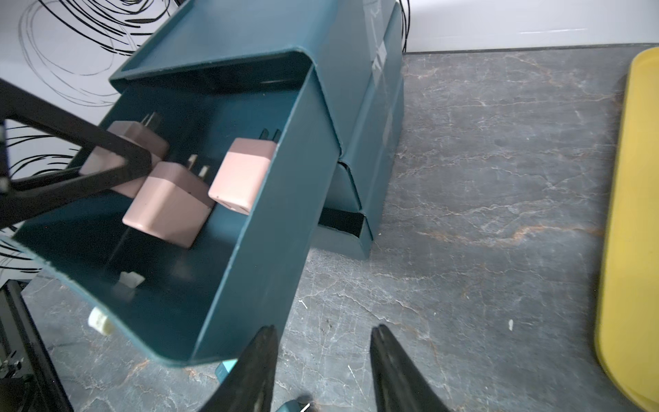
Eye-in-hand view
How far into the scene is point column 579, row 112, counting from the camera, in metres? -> 0.283 metres
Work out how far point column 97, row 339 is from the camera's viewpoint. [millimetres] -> 350 millimetres
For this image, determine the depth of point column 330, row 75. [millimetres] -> 127 millimetres
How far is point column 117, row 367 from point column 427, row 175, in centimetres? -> 48.8 centimetres
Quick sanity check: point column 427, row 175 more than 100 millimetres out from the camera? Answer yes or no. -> yes
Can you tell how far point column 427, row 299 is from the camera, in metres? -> 0.240 metres
